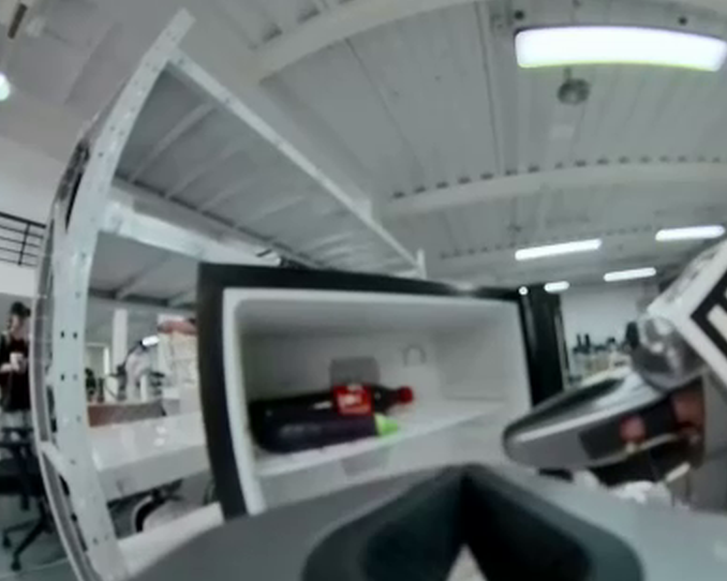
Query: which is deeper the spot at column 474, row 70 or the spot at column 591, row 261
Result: The spot at column 591, row 261
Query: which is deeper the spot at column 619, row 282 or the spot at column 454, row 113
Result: The spot at column 619, row 282
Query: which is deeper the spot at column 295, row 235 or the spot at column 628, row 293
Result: The spot at column 628, row 293
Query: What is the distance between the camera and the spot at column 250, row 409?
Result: 0.34 m
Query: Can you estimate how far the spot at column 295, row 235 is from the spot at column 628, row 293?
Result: 5.83 m
